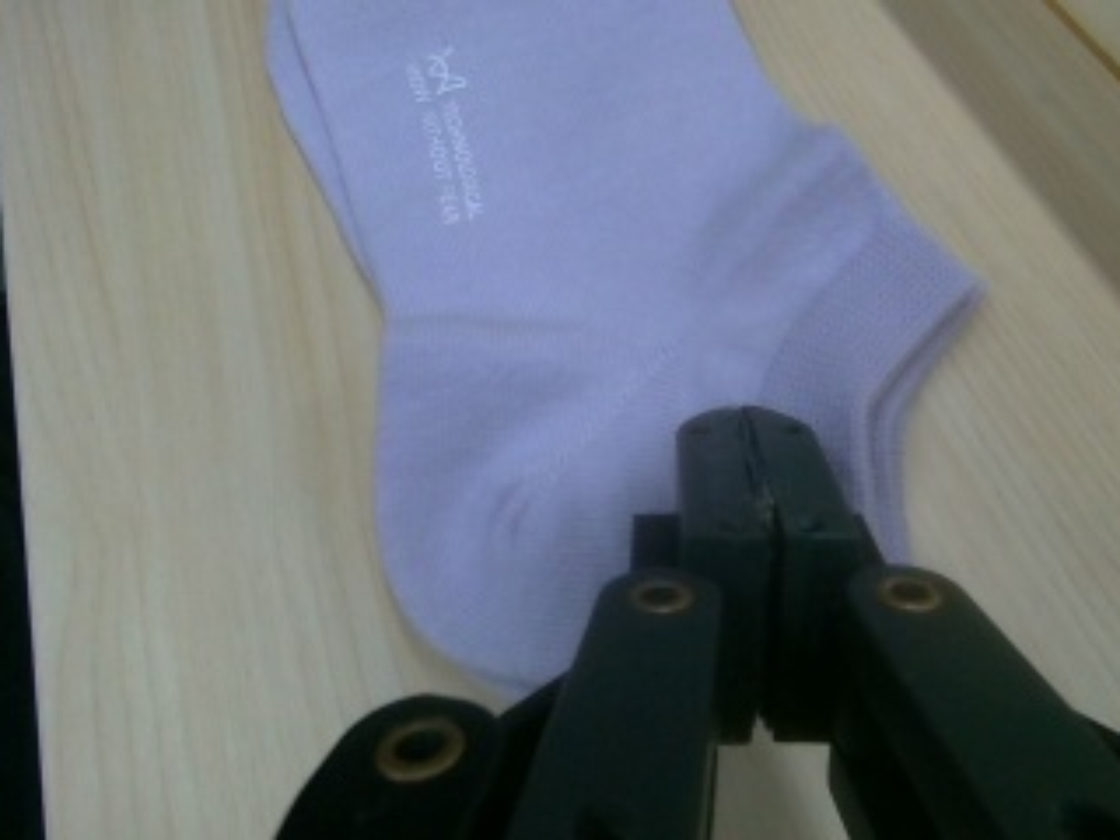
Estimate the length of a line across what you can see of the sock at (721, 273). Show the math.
True span ≈ 9.4 cm
Endpoints: (384, 351), (916, 228)
Span in pixels = sqrt((916 - 384)^2 + (351 - 228)^2) = 546 px
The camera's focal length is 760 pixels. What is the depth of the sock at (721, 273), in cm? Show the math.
Depth = focal length * true span / span in pixels = 760 * 9.4 / 546 = 13.1 cm
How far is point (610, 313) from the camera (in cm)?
11.5
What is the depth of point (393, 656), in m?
0.11
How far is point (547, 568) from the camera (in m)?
0.10
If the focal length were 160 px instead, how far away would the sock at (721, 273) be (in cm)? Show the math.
Depth = focal length * true span / span in pixels = 160 * 9.4 / 546 = 2.8 cm
